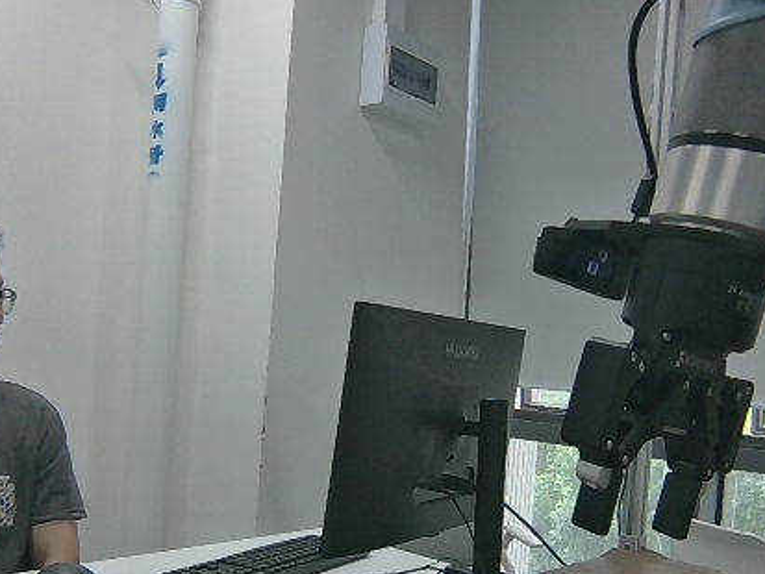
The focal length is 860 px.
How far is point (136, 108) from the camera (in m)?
2.606
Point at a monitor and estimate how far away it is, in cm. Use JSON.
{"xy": [432, 378], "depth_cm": 119.1}
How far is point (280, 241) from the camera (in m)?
2.416
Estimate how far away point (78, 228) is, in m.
2.497
